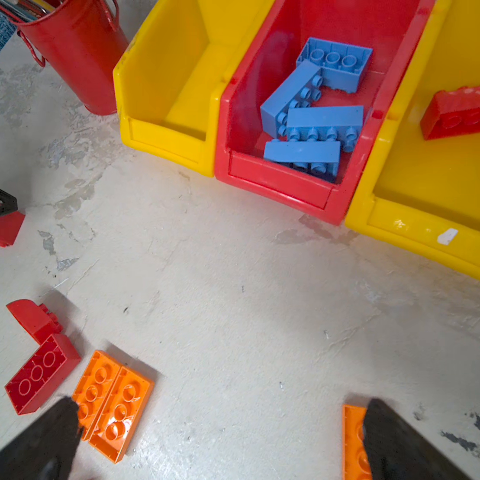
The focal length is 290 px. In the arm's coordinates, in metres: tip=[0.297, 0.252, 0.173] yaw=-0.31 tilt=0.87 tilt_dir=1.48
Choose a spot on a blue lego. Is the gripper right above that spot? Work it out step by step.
Blue lego: at (342, 60)
Spot straight below the gripper: (268, 396)
Gap right in the image ≈ 0.094 m
Gap up in the image ≈ 0.276 m
Image right, in the arm's axes = (cos(yaw), sin(yaw)) = (cos(-0.31), sin(-0.31)) = (0.952, -0.305)
Image up, in the arm's axes = (-sin(yaw), cos(yaw)) = (0.305, 0.952)
Move = gap right * image right + gap up * image up = 0.094 * (0.952, -0.305) + 0.276 * (0.305, 0.952) = (0.174, 0.234) m
Goal = tip + move = (0.297, 0.252) + (0.174, 0.234) = (0.471, 0.486) m
Distance to move = sqrt(0.174^2 + 0.234^2) = 0.292 m
Lined up (within 0.02 m)? 0.292 >= 0.02, so no
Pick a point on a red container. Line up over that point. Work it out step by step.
Red container: at (382, 26)
Spot straight below the gripper: (268, 396)
Gap right in the image ≈ 0.125 m
Gap up in the image ≈ 0.278 m
Image right, in the arm's axes = (cos(yaw), sin(yaw)) = (cos(-0.31), sin(-0.31)) = (0.952, -0.305)
Image up, in the arm's axes = (-sin(yaw), cos(yaw)) = (0.305, 0.952)
Move = gap right * image right + gap up * image up = 0.125 * (0.952, -0.305) + 0.278 * (0.305, 0.952) = (0.204, 0.227) m
Goal = tip + move = (0.297, 0.252) + (0.204, 0.227) = (0.501, 0.479) m
Distance to move = sqrt(0.204^2 + 0.227^2) = 0.305 m
Lined up before the move (within 0.02 m)? 0.305 >= 0.02, so no
